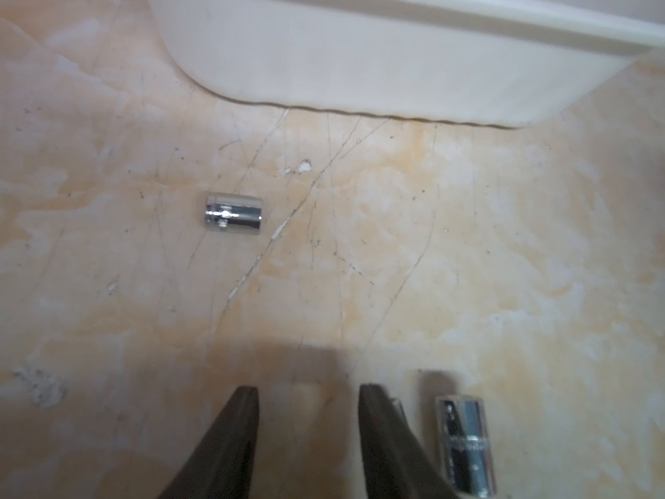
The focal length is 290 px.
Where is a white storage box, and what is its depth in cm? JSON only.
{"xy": [382, 60], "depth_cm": 10.8}
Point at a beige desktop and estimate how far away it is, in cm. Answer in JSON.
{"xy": [517, 248], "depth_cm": 14.5}
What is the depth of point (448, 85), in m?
0.12
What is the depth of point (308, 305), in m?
0.12
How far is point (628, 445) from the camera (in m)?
0.12
